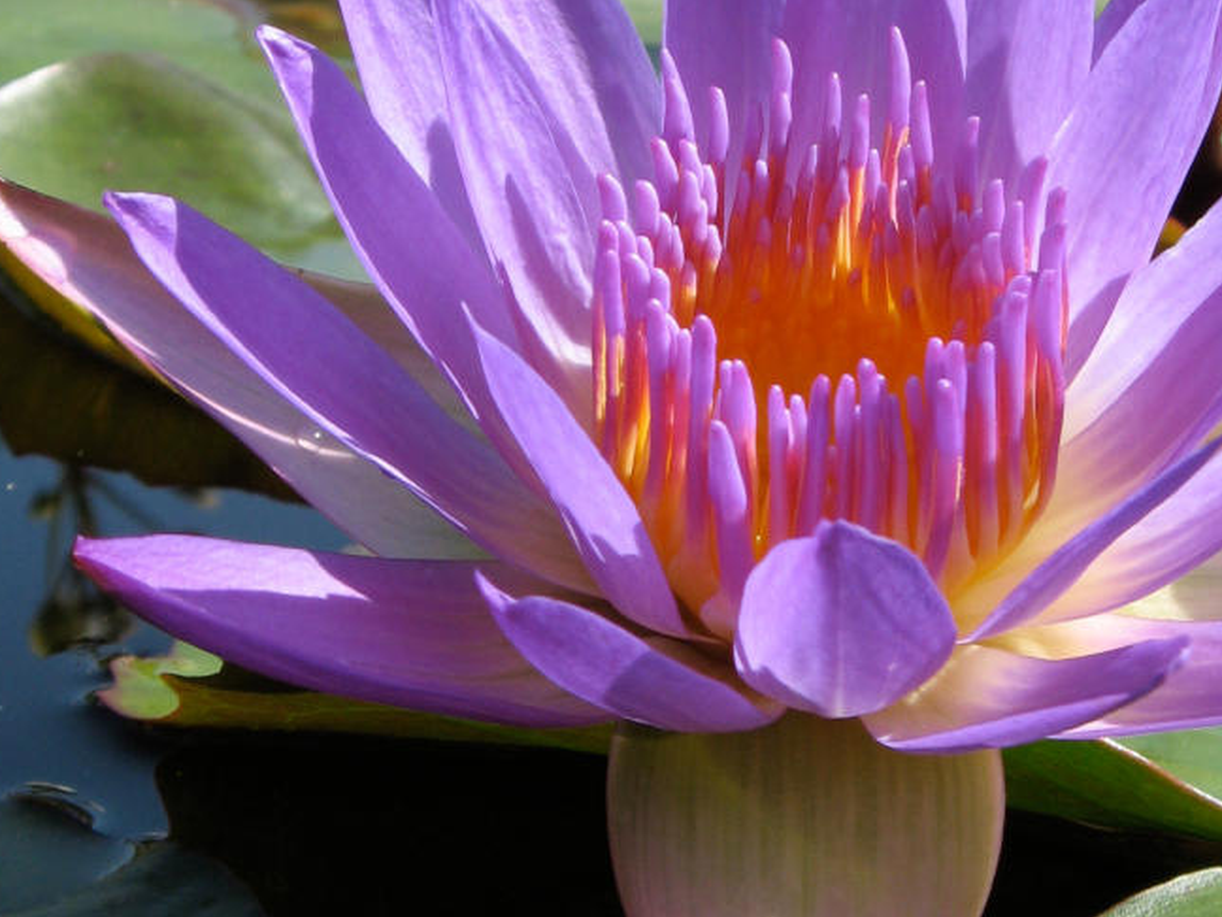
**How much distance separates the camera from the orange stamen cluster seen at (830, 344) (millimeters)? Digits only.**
278

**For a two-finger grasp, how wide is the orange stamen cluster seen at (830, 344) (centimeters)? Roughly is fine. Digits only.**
4

